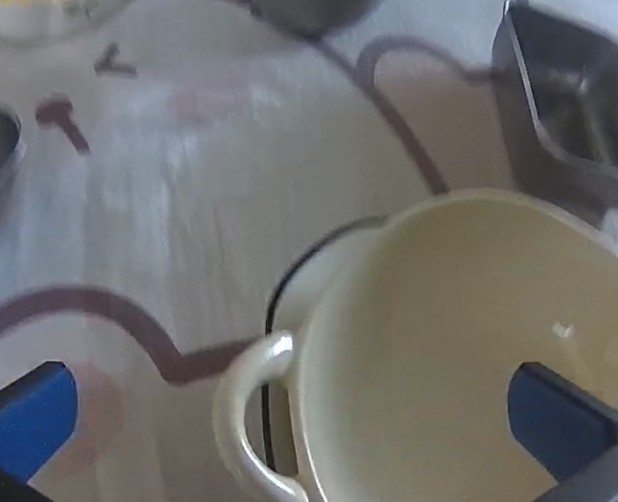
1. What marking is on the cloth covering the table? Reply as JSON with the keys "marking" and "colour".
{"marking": "thick curving lines", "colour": "dull reddish-purple"}
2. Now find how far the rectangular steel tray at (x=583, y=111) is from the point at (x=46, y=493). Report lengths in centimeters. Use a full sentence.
Measured in 3D, the distance from the point at (x=46, y=493) to the rectangular steel tray at (x=583, y=111) is 39.5 cm.
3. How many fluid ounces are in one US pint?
16 fluid ounces
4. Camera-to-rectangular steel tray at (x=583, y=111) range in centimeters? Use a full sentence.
The distance from the camera to the rectangular steel tray at (x=583, y=111) is 41.7 cm.
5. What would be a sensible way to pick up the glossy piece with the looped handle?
Gently, by its handle or rim
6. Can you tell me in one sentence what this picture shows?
A gripper with blue-tipped fingers is positioned over a large cream vessel with a looped handle, with metal containers nearby on a patterned cloth.
